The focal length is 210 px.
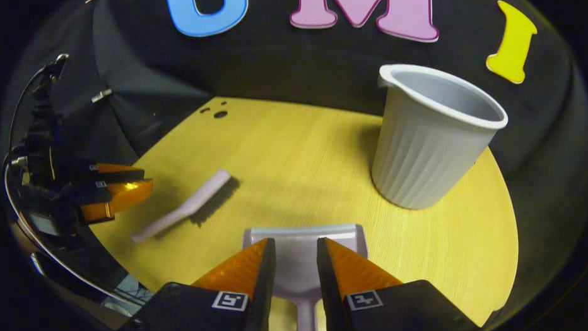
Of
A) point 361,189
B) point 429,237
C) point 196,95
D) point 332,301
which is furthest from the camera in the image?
point 196,95

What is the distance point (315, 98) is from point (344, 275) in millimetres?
623

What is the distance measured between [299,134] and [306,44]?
290 millimetres

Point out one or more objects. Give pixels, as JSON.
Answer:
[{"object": "dustpan", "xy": [301, 264]}, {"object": "bin", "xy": [431, 136]}]

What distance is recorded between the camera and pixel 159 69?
65.0cm

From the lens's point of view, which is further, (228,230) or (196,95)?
(196,95)

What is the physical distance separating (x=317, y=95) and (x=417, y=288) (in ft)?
2.103

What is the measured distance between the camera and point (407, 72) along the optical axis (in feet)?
0.954

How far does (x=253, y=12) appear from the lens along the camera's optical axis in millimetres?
388

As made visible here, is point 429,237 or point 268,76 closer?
point 429,237

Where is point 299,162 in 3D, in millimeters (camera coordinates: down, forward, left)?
(-9, 454, -12)

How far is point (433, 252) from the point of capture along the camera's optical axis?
242 mm

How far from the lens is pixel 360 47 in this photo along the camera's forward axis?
0.412m

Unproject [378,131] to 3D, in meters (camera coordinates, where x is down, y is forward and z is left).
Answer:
(-0.105, 0.522, -0.238)

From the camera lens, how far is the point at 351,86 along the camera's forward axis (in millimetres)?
545

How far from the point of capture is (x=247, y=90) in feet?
2.310

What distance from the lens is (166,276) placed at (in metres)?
0.247

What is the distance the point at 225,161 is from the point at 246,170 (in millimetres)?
79
